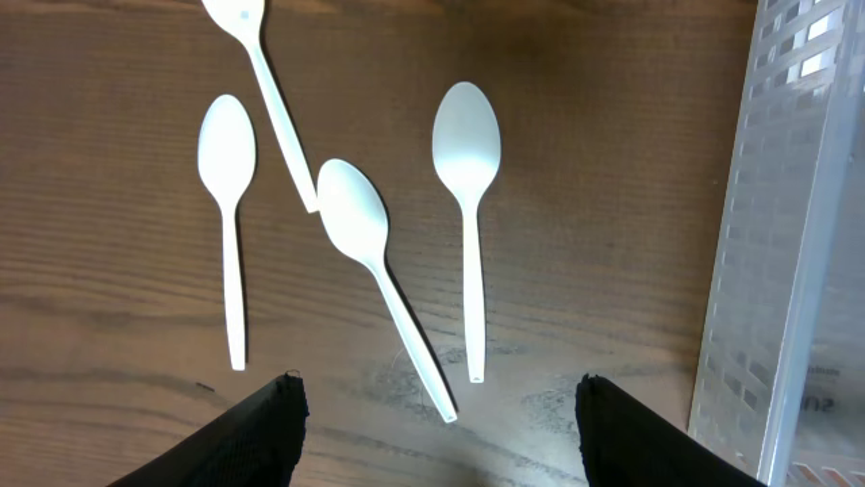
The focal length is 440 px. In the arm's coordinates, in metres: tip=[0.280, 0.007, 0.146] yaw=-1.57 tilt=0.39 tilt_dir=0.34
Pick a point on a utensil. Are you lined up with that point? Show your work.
Utensil: pixel (466, 140)
Going straight down, the gripper lands at: (470, 279)
Gap right in the image ≈ -0.004 m
Gap up in the image ≈ 0.078 m
Image right, in the arm's axes = (cos(yaw), sin(yaw)) = (cos(-1.57), sin(-1.57)) = (0.001, -1.000)
Image up, in the arm's axes = (-sin(yaw), cos(yaw)) = (1.000, 0.001)
Move = gap right × image right + gap up × image up = -0.004 × (0.001, -1.000) + 0.078 × (1.000, 0.001) = (0.078, 0.004) m
New position = tip + move = (0.280, 0.007) + (0.078, 0.004) = (0.358, 0.011) m
Distance to move = √(0.078² + 0.004²) = 0.078 m
Lined up (within 0.02 m)? 0.078 ≥ 0.02, so no
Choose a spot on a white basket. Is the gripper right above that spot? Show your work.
White basket: pixel (785, 313)
Going straight down, the gripper lands at: (470, 279)
Gap right in the image ≈ 0.115 m
Gap up in the image ≈ 0.006 m, after correcting for the viewing angle (in raw pixels, the point is below the landing spot)
Image right, in the arm's axes = (cos(yaw), sin(yaw)) = (cos(-1.57), sin(-1.57)) = (0.001, -1.000)
Image up, in the arm's axes = (-sin(yaw), cos(yaw)) = (1.000, 0.001)
Move = gap right × image right + gap up × image up = 0.115 × (0.001, -1.000) + 0.006 × (1.000, 0.001) = (0.006, -0.115) m
New position = tip + move = (0.280, 0.007) + (0.006, -0.115) = (0.286, -0.108) m
Distance to move = √(0.006² + (-0.115)²) = 0.115 m
Lined up (within 0.02 m)? 0.115 ≥ 0.02, so no
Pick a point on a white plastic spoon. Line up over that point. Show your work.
White plastic spoon: pixel (226, 137)
Going straight down, the gripper lands at: (470, 279)
Gap right in the image ≈ -0.148 m
Gap up in the image ≈ 0.080 m
Image right, in the arm's axes = (cos(yaw), sin(yaw)) = (cos(-1.57), sin(-1.57)) = (0.001, -1.000)
Image up, in the arm's axes = (-sin(yaw), cos(yaw)) = (1.000, 0.001)
Move = gap right × image right + gap up × image up = -0.148 × (0.001, -1.000) + 0.080 × (1.000, 0.001) = (0.080, 0.148) m
New position = tip + move = (0.280, 0.007) + (0.080, 0.148) = (0.360, 0.155) m
Distance to move = √(0.080² + 0.148²) = 0.168 m
Lined up before moving (within 0.02 m)? 0.168 ≥ 0.02, so no
